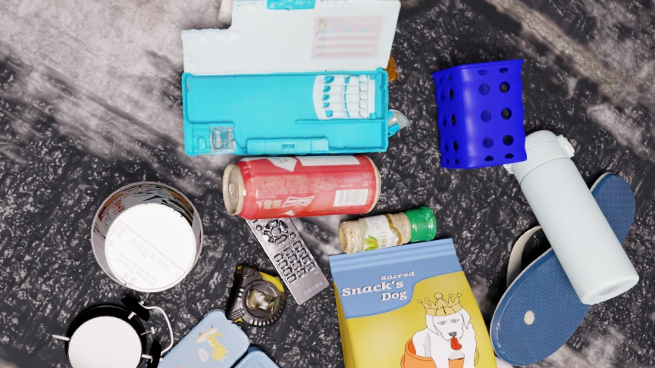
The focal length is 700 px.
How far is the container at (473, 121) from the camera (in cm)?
80.5
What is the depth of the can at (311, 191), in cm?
76.4
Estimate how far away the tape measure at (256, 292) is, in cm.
79.0
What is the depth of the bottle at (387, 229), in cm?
81.7
